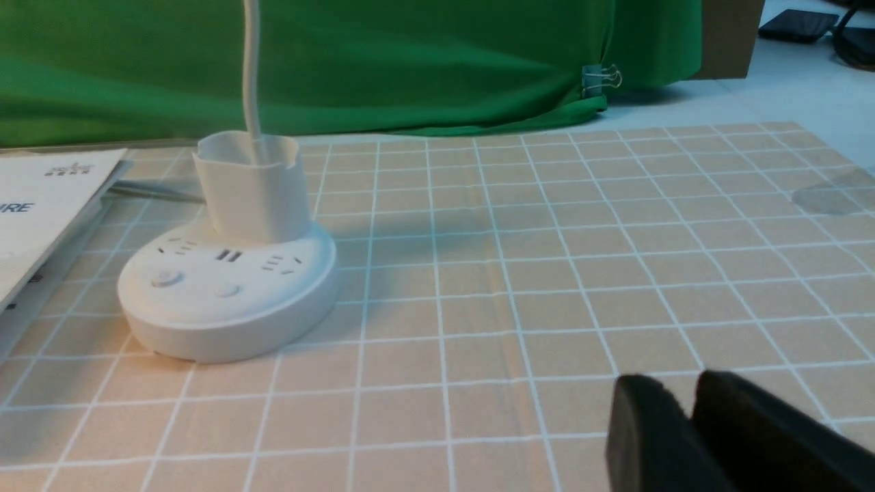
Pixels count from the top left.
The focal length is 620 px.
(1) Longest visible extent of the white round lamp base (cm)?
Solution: roughly 13.0 cm
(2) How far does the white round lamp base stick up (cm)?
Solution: roughly 3.4 cm
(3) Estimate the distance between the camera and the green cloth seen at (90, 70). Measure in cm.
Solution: roughly 60.4 cm
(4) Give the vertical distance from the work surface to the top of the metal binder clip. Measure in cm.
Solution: roughly 5.3 cm
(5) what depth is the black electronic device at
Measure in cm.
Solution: roughly 89.5 cm
